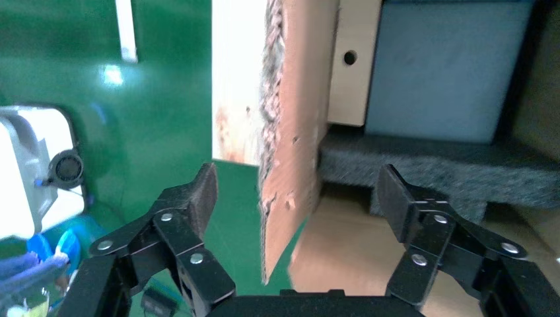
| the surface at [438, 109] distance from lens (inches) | 16.4 |
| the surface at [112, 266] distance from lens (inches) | 3.5 |
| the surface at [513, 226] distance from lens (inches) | 14.5 |
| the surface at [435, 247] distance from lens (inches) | 3.8 |
